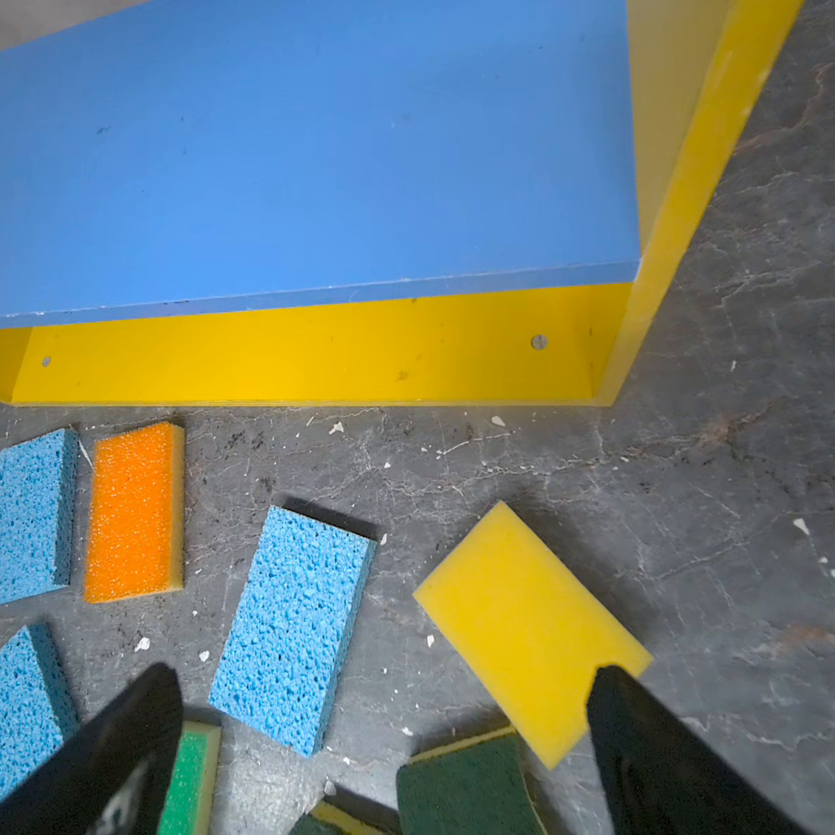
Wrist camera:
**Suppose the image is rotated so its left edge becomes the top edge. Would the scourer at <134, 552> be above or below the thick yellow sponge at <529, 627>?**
Above.

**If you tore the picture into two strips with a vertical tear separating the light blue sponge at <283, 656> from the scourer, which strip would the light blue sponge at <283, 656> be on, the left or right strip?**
Right.

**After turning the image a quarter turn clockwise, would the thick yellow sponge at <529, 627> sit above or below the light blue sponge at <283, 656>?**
Below.

